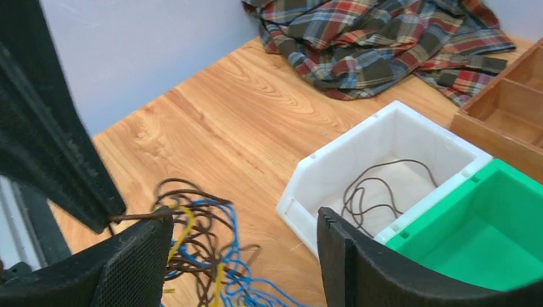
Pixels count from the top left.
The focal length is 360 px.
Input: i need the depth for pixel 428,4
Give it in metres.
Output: approx. 0.649 metres
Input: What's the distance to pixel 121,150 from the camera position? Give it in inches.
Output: approx. 21.8 inches
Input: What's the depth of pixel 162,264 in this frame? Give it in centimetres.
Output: approx. 13.1 centimetres
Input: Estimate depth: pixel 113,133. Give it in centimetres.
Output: approx. 58.6 centimetres
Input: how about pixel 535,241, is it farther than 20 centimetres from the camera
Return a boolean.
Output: true
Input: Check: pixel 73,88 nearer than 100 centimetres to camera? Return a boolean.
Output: true
